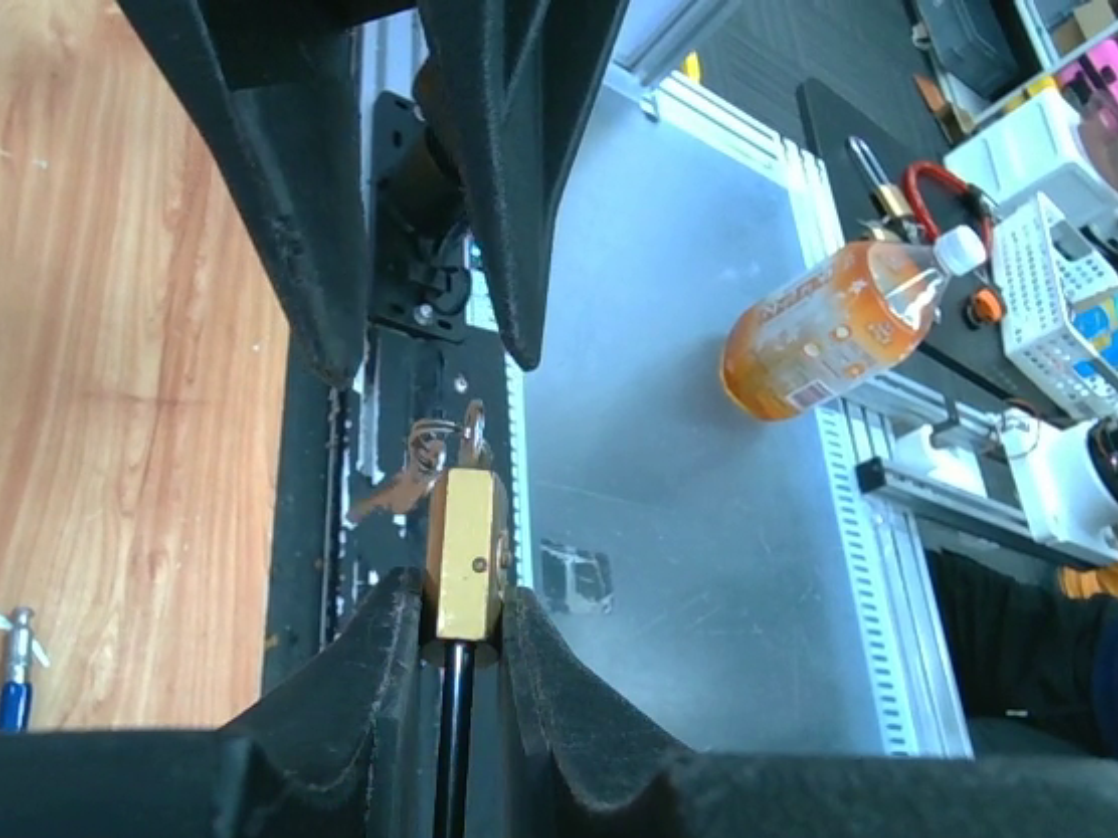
- grip width for the orange bottle seen at (843, 322): 9.4 cm
- the orange bottle seen at (843, 322) depth (from camera): 63.0 cm
